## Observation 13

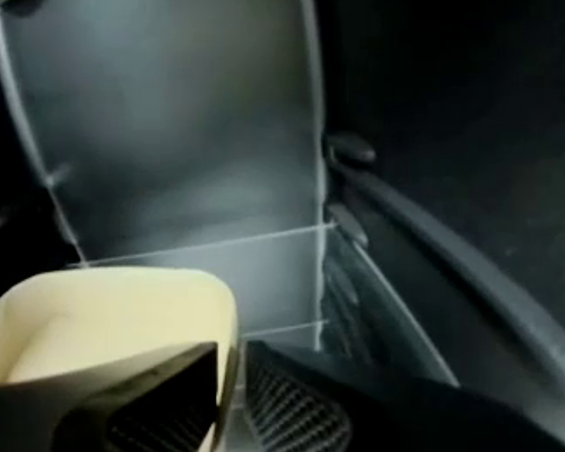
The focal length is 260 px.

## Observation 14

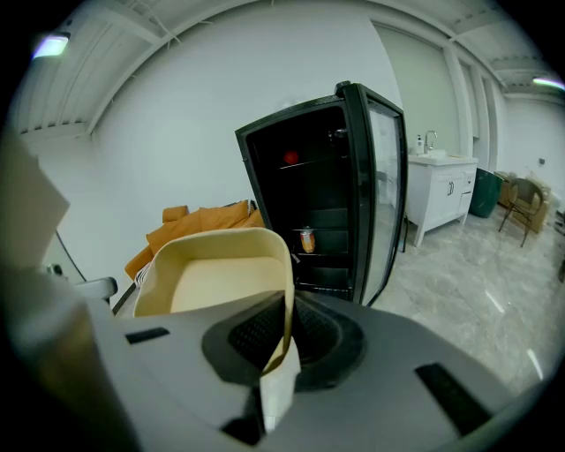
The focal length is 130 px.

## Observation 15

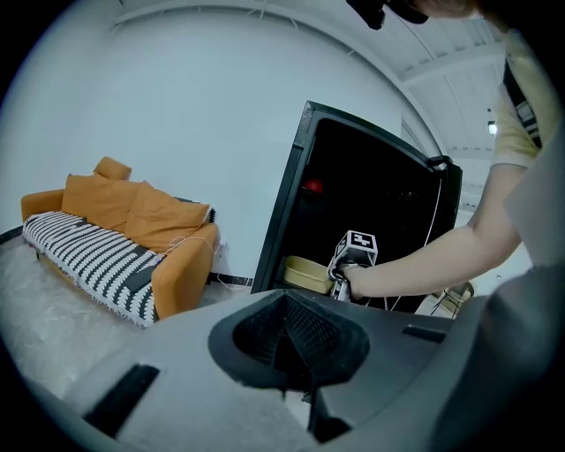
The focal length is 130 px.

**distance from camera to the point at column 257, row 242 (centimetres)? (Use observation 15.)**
102.5 centimeters

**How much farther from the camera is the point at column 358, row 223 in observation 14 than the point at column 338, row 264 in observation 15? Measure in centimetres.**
6.8 centimeters

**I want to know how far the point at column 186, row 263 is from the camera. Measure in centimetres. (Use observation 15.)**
42.9 centimeters

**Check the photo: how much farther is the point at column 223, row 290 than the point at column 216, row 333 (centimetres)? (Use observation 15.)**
92.3 centimeters

